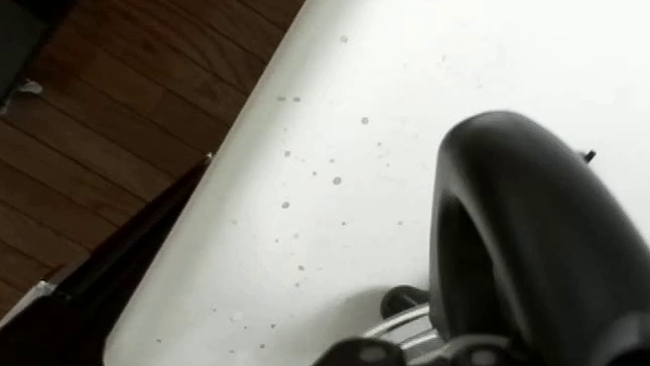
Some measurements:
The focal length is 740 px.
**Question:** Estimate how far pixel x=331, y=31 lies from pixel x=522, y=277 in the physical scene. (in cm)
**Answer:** 16

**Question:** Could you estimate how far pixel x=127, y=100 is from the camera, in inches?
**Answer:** 47

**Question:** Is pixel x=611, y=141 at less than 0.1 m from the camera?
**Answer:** No

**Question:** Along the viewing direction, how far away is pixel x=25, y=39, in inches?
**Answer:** 42

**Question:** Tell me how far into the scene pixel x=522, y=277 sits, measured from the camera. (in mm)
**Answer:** 134

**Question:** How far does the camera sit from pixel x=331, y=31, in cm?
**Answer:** 28

